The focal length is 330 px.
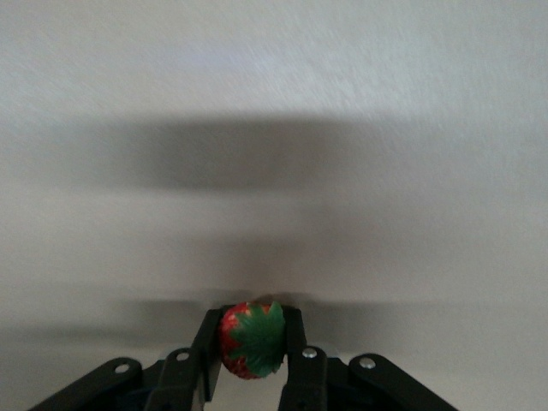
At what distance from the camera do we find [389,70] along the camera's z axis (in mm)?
122

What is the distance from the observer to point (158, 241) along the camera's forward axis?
5.88 inches

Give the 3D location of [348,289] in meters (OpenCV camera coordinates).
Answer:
(0.033, 0.037, 0.148)

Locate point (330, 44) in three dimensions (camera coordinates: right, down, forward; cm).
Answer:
(2.0, -6.0, 12.2)

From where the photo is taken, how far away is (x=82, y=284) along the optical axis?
0.521ft

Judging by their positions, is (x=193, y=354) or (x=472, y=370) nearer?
(x=193, y=354)

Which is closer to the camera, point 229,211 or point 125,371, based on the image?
point 125,371

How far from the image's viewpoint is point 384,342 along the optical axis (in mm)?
155

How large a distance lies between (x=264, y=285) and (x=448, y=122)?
102 mm

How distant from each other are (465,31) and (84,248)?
181 millimetres

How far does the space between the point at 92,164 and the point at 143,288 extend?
0.061 m

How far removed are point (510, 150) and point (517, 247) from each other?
42 millimetres

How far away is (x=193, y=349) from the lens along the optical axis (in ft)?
0.396

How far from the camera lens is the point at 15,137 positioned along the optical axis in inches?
5.60

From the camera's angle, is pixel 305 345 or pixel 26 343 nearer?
pixel 305 345

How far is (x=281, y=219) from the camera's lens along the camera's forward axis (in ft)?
0.466

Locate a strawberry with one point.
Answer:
(251, 339)

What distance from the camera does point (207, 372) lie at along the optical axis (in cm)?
12.4
